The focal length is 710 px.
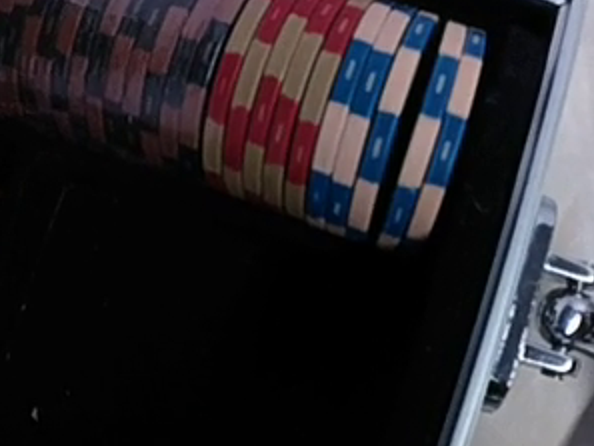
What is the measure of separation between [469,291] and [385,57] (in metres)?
0.036

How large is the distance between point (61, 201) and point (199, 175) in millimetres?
33

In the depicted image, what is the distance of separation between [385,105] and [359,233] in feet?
0.069

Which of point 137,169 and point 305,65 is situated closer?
point 305,65

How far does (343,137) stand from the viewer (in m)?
0.099

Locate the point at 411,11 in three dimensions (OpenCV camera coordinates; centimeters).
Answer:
(1.7, -3.3, 10.5)

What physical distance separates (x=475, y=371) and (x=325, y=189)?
0.034 m

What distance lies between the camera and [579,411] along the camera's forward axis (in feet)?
0.417

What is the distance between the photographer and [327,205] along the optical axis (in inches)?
4.14

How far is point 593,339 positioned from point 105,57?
9.6 centimetres

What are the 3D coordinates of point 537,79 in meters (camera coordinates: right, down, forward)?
(0.038, -0.023, 0.106)

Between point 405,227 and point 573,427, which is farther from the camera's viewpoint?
point 573,427

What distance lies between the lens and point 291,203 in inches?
4.26

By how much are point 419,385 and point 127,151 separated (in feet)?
0.197

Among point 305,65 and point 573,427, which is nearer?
point 305,65

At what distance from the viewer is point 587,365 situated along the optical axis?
0.128 metres

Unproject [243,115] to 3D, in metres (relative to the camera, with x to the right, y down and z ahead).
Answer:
(-0.008, -0.016, 0.102)

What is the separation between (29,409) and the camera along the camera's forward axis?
0.125 m

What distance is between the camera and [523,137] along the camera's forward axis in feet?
0.343

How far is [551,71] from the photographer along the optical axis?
0.107m

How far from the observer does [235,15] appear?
4.02 inches
